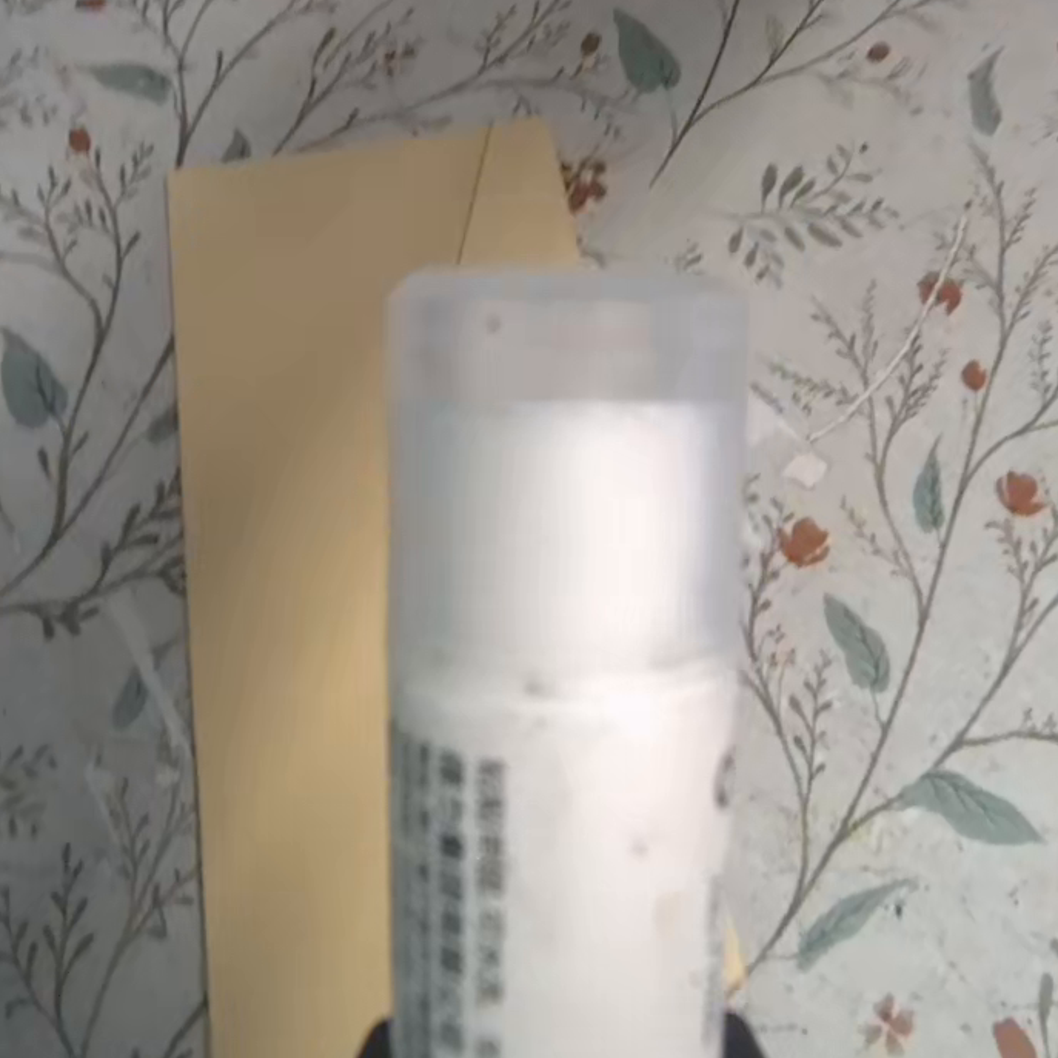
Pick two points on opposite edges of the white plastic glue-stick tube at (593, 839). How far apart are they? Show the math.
Real size ≈ 2.2 cm
Edge pixels: (395, 839), (724, 839)
Size in pixels = 724 − 395 = 329 px
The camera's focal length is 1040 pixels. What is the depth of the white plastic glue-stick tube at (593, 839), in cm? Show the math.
Distance from the camera = focal length × real size ÷ size in pixels = 1040 × 2.2 ÷ 329 = 7.0 cm
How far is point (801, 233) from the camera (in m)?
0.29
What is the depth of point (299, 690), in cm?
23.7
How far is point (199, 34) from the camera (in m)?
0.32
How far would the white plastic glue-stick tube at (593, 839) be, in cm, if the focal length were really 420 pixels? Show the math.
Distance from the camera = focal length × real size ÷ size in pixels = 420 × 2.2 ÷ 329 = 2.8 cm
